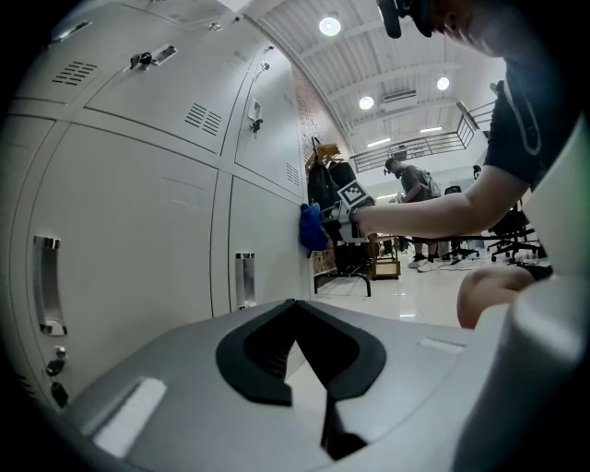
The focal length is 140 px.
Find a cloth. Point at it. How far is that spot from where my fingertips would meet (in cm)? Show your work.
Where the fingertips would meet: at (305, 298), depth ≈ 11.0 cm
Cloth: at (312, 229), depth ≈ 39.9 cm
Ahead = object depth - fingertip depth = 39.9 - 11.0 = 28.9 cm
Right of the fingertips ≈ 4.3 cm
Down from the fingertips ≈ -7.0 cm
Straight-line distance = √(ahead² + right² + down²) = √(28.9² + 4.3² + (-7.0)²) = 30.0 cm
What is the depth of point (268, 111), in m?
0.371
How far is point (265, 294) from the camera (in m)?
0.266
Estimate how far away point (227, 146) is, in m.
0.235
